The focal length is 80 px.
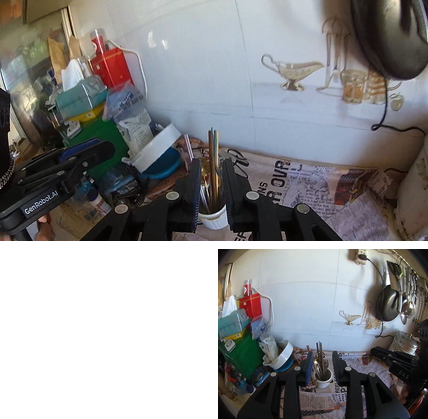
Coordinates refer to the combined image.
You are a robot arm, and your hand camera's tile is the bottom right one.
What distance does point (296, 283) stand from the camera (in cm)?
31.7

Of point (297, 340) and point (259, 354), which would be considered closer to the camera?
point (259, 354)

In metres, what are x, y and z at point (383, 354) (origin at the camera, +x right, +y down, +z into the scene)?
(0.121, 0.043, 0.126)

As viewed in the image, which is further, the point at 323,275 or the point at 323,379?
the point at 323,379

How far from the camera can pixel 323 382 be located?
30.1cm

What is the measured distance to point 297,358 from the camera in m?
0.429

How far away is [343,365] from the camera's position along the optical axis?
84 millimetres

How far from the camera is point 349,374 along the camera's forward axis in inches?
2.64

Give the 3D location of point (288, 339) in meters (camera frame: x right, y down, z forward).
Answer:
(-0.221, 0.039, 0.483)

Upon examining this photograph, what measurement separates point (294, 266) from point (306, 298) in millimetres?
186

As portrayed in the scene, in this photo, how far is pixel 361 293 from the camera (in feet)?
1.140

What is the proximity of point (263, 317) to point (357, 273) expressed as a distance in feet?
1.911

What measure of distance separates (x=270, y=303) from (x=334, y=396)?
59.7 centimetres

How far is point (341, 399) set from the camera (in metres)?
0.296

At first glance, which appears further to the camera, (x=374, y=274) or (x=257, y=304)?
(x=257, y=304)

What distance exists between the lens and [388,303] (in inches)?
11.55

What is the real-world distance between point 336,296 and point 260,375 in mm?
558
